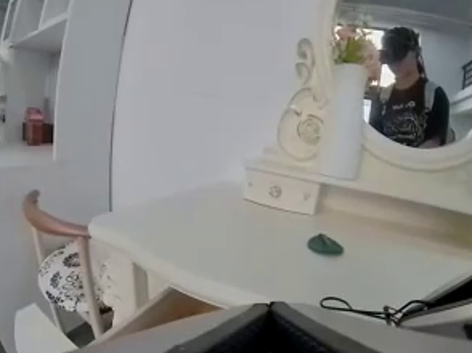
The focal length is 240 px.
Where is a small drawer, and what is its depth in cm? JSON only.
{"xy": [283, 193], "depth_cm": 52.0}
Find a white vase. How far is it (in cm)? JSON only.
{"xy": [341, 145], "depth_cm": 48.5}
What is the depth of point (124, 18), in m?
0.76
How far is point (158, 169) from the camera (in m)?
0.82
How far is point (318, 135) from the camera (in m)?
0.57
